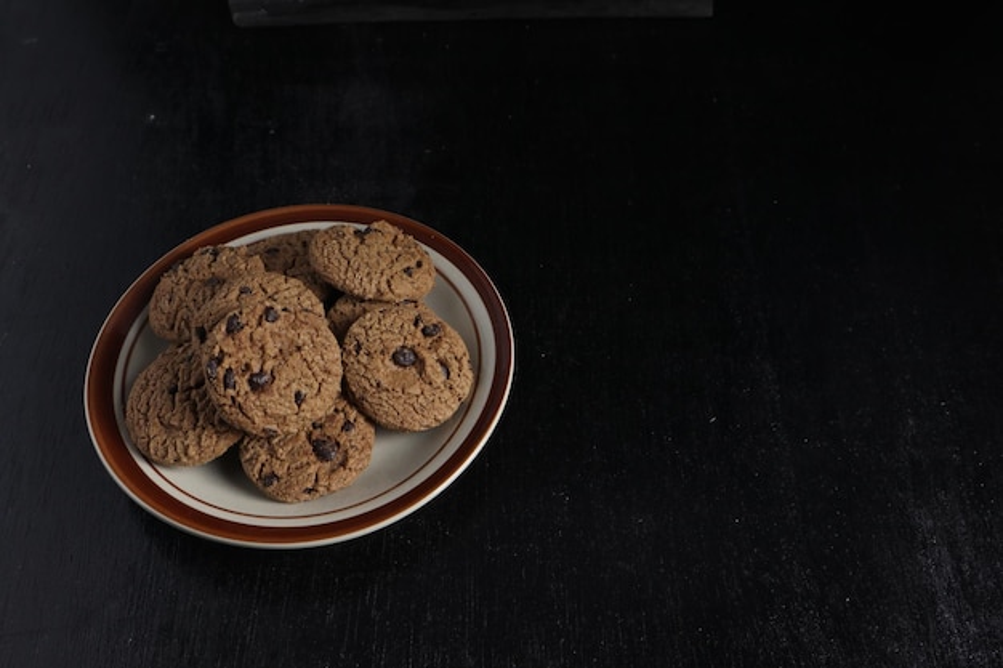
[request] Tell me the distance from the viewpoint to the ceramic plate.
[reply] 28.5 inches
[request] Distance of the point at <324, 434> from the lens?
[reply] 27.7 inches
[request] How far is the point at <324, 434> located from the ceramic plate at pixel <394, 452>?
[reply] 1.4 inches
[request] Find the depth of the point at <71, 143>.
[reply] 35.6 inches
